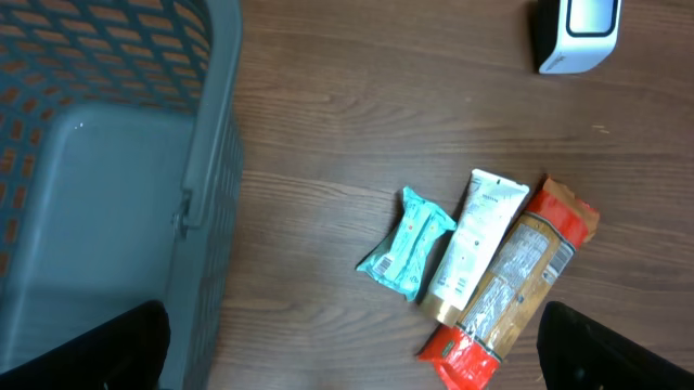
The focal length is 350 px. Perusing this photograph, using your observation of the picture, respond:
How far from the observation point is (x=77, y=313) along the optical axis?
1.338ft

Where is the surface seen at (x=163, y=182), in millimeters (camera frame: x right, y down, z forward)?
(-232, -17, 437)

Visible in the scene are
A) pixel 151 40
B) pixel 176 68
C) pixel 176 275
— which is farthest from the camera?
pixel 176 68

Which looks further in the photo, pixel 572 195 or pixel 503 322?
pixel 572 195

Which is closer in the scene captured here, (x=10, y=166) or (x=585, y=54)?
(x=10, y=166)

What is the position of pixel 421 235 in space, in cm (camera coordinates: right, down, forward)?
(9.2, 5.0, 44.8)

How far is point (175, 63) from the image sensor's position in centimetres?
32.9

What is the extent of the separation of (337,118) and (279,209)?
0.486 feet

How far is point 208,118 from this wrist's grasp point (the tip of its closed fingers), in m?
0.142

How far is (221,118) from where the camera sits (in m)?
0.190

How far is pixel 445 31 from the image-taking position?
1.710ft

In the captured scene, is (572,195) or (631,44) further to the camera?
(631,44)

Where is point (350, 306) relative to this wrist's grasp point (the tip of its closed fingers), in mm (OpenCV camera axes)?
(3, 109, 362)

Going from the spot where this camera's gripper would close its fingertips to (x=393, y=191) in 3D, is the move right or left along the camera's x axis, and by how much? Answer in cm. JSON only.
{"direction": "right", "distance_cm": 6.1}

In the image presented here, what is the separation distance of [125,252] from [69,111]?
0.187 meters

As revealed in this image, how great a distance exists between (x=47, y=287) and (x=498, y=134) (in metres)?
0.611

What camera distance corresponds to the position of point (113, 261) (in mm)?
421

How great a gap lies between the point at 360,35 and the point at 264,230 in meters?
0.309

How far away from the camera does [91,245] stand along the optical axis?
0.421m

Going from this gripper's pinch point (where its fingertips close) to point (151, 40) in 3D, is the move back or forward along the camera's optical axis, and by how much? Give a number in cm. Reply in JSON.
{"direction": "forward", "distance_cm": 20.3}

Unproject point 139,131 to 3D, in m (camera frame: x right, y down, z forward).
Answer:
(-0.266, -0.082, 0.443)

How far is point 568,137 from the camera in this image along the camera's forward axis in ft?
1.705

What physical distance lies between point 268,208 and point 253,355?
0.185 m

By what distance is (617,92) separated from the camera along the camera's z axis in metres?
0.538

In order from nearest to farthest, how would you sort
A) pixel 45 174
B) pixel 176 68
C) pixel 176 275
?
pixel 176 275, pixel 176 68, pixel 45 174

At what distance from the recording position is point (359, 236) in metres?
0.470

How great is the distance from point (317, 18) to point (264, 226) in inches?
12.01
